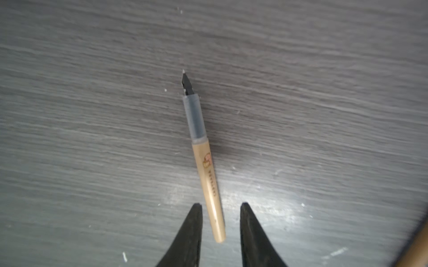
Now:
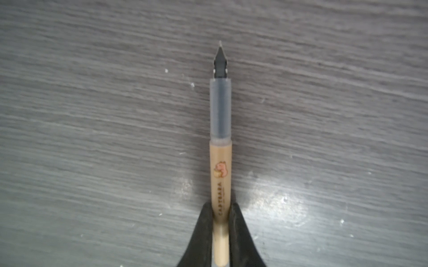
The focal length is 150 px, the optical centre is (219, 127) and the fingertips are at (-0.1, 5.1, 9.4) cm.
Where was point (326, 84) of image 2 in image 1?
[282, 100]
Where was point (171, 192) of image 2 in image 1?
[168, 185]
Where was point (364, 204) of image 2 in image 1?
[318, 190]
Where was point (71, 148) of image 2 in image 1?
[85, 151]
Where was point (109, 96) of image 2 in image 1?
[119, 109]
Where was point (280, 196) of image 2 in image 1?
[255, 186]
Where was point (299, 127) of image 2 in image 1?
[265, 132]
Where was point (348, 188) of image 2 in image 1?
[305, 178]
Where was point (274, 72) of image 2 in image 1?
[245, 92]
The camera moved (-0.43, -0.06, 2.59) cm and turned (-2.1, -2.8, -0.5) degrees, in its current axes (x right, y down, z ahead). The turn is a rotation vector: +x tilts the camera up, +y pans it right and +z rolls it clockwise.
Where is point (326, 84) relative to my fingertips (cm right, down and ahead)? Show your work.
Same point in image 1: (282, 100)
Lens distortion: small
Without the rotation = (282, 100) rotated by (2.1, 2.8, 0.5) degrees = (292, 94)
Parallax in x = 292 - 326 = -34 px
Pixels from centre = 292 - 219 = 73 px
Depth = (focal length · move right - pixels from centre · move ahead) / parallax = (150 · (-0.43) - 73 · 2.59) / (-34) = (-64.5 - 189.07) / (-34) = -253.57 / (-34) = 7.5 cm
Right of the camera = (x - centre x) · depth / focal length = (326 - 219) · 7.5 / 150 = 5.3 cm
Down from the camera = (y - centre y) · depth / focal length = (84 - 127) · 7.5 / 150 = -2.1 cm
Offset = (right, down, depth) - fingertips = (5.3, -2.1, 7.5) - (-0.1, 5.1, 9.4) = (5.4, -7.2, -1.9) cm
Is that point where the fingertips would close? no
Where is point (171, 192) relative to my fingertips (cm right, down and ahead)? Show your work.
Same point in image 1: (168, 185)
Lens distortion: small
Without the rotation = (168, 185) rotated by (2.1, 2.8, 0.5) degrees = (176, 178)
Parallax in y = 178 - 192 = -14 px
Pixels from centre = 178 - 127 = 51 px
Depth = (focal length · move down - pixels from centre · move ahead) / parallax = (150 · (-0.06) - 51 · 2.59) / (-14) = (-9 - 132.09) / (-14) = -141.09 / (-14) = 10.1 cm
Right of the camera ≈ -3.2 cm
Down from the camera ≈ 4.1 cm
Offset = (right, down, depth) - fingertips = (-3.2, 4.1, 10.1) - (-0.1, 5.1, 9.4) = (-3.1, -1.0, 0.7) cm
Is that point where the fingertips would close? maybe
